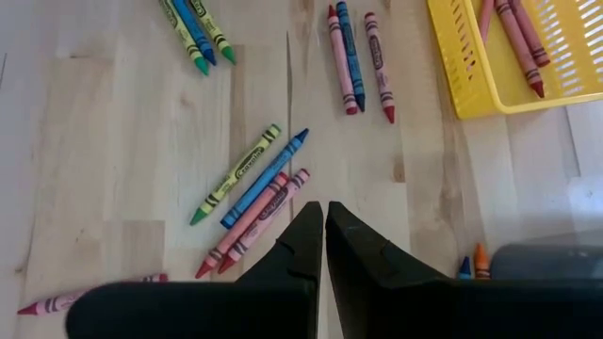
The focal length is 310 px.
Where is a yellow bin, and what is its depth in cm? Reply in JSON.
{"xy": [491, 90], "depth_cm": 18.7}
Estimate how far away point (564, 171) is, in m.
0.242
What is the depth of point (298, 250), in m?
0.070
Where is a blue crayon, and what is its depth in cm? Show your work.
Pixel: (294, 145)
Edges: (224, 225), (307, 129)
Size in pixels = sqrt((307 - 224)^2 + (225 - 129)^2) = 127 px
Actual size ≈ 9.1 cm
Depth = focal length * actual size / size in pixels = 310 * 9.1 / 127 = 22.2 cm
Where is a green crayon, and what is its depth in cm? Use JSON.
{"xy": [174, 18], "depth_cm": 23.3}
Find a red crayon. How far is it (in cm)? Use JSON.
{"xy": [520, 41], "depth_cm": 24.8}
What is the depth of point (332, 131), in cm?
23.4
